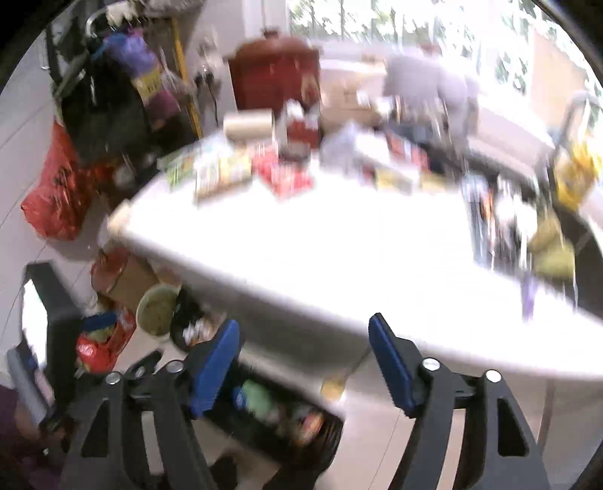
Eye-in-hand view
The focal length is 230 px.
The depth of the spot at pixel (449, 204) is 27.4 centimetres.
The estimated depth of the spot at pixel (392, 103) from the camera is 28.9 centimetres.
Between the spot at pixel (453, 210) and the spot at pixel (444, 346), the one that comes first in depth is the spot at pixel (444, 346).
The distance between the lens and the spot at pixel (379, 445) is 64.5 centimetres.
